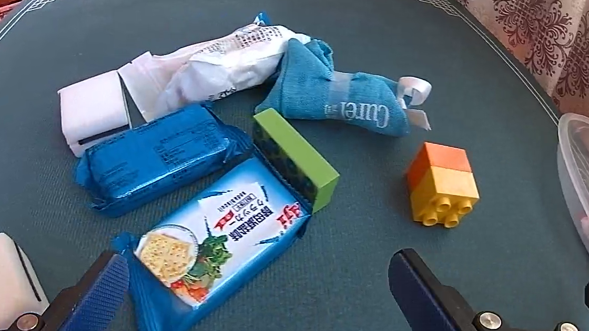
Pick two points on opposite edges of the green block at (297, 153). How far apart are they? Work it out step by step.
Real size ~ 2.2 cm
Opposite edges: (278, 170), (309, 144)
Size in pixels = sqrt((309 - 278)**2 + (170 - 144)**2) = 40 px
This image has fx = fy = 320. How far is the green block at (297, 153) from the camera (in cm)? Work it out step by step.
Depth = focal length * real size / size in pixels = 320 * 2.2 / 40 = 17.6 cm
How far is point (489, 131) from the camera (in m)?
0.241
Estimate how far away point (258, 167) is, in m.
0.171
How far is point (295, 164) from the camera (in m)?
0.167
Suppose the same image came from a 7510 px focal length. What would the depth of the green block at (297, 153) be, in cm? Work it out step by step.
Depth = focal length * real size / size in pixels = 7510 * 2.2 / 40 = 413.1 cm
